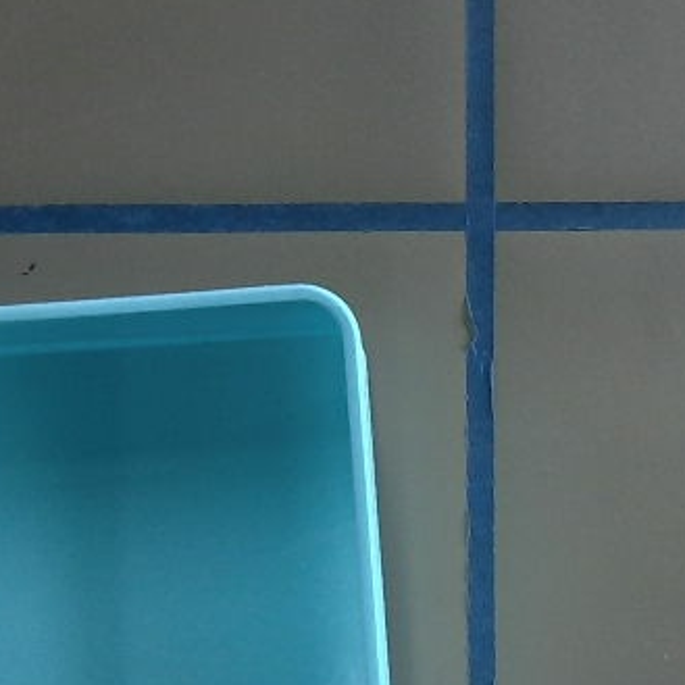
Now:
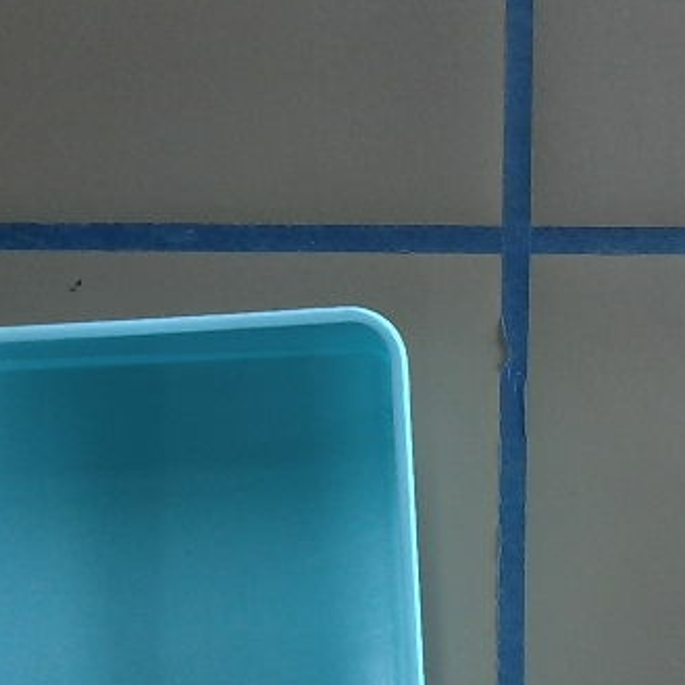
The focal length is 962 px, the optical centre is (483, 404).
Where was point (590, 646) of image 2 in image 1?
[561, 629]
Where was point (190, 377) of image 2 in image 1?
[148, 362]
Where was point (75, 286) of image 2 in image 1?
[29, 270]
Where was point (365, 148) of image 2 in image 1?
[323, 125]
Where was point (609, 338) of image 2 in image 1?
[575, 316]
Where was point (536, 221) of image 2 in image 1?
[500, 197]
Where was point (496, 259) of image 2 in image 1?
[460, 236]
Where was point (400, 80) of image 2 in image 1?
[358, 54]
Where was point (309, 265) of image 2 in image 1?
[268, 245]
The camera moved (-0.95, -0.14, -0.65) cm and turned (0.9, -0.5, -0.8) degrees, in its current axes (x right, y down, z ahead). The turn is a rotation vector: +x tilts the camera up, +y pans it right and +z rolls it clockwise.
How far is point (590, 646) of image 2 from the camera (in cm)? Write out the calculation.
Same point in image 1: (561, 629)
Lens distortion: small
With the camera's turn undone = (561, 629) rotated by (-0.9, 0.5, 0.8) degrees = (567, 646)
Parallax in x = 567 - 590 = -23 px
Pixels from centre = 567 - 483 = 84 px
Depth = (focal length * move right - pixels from centre * move ahead) / parallax = (962 * (-0.95) - 84 * (-0.65)) / (-23) = (-913.9 - (-54.6)) / (-23) = -859.3 / (-23) = 37.4 cm
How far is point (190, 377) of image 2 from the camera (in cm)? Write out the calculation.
Same point in image 1: (148, 362)
Lens distortion: small
With the camera's turn undone = (148, 362) rotated by (-0.9, 0.5, 0.8) degrees = (158, 373)
Parallax in x = 158 - 190 = -32 px
Pixels from centre = 158 - 483 = -325 px
Depth = (focal length * move right - pixels from centre * move ahead) / parallax = (962 * (-0.95) - (-325) * (-0.65)) / (-32) = (-913.9 - 211.25) / (-32) = -1125.15 / (-32) = 35.2 cm
